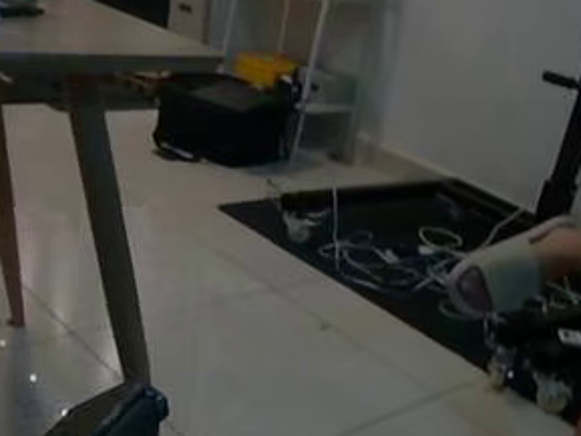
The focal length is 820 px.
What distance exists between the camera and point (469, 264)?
1.223 m

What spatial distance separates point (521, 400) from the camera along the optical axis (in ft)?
5.428

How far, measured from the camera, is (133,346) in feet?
3.597

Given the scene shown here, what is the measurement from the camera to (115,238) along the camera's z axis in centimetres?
107.1

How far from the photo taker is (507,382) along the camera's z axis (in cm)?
167.4

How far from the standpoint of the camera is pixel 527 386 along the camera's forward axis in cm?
165.2

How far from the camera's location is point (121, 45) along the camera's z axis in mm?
976

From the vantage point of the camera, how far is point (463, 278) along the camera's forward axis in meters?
1.222

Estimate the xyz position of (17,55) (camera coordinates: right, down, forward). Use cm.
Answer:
(-28.1, -16.7, 88.7)

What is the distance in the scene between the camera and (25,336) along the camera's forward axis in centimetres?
157.9
